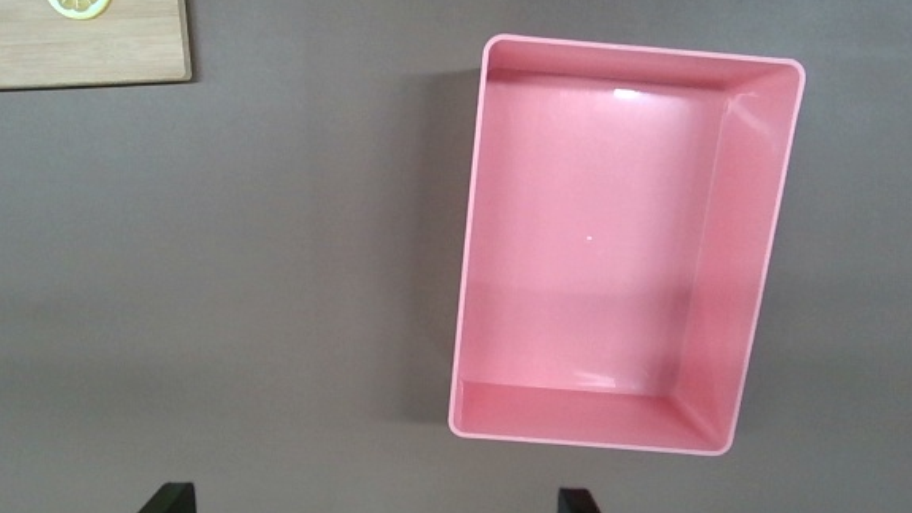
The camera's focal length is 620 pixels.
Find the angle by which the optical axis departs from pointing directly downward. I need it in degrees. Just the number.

10

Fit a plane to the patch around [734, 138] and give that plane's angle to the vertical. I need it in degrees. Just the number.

4

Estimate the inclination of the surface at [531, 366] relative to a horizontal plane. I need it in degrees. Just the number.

0

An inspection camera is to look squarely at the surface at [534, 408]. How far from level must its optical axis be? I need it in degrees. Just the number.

2

